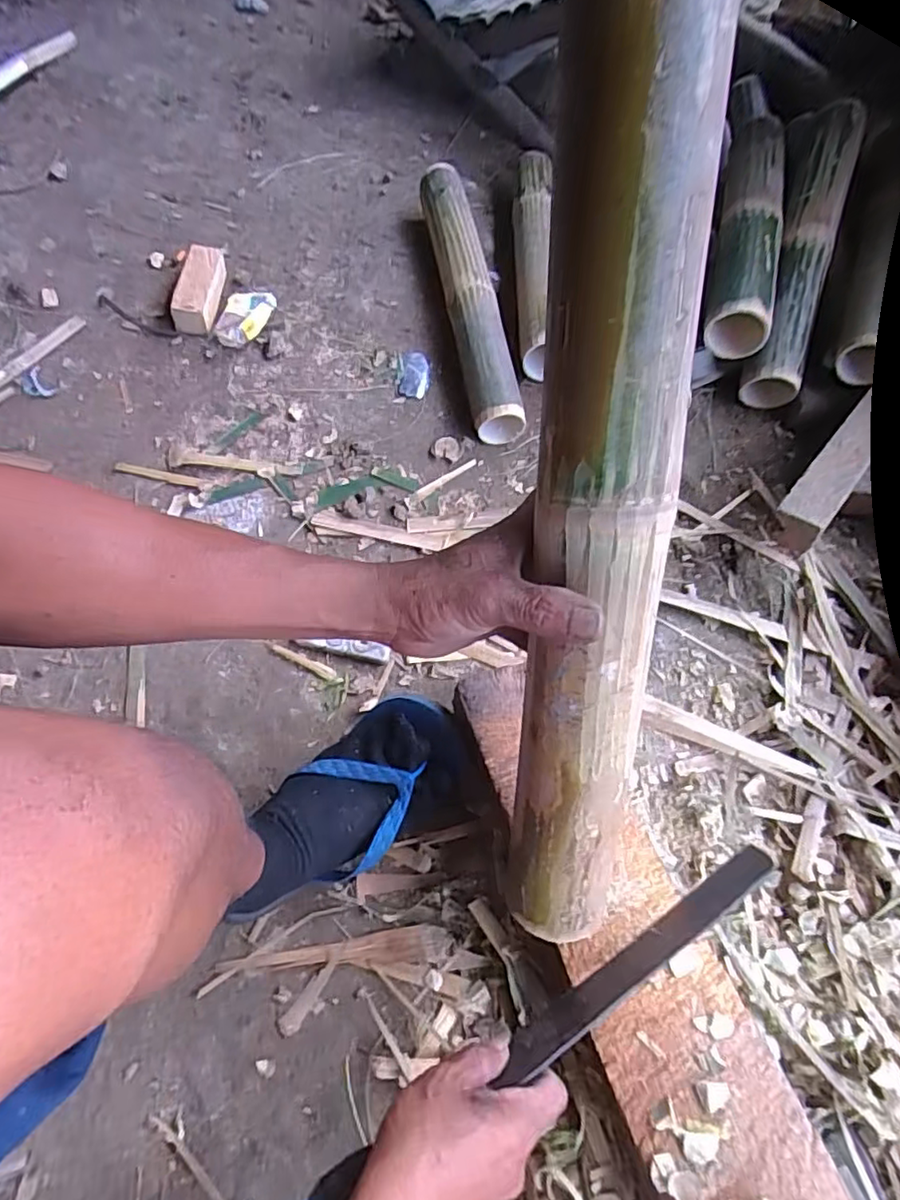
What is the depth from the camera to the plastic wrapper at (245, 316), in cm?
87.1
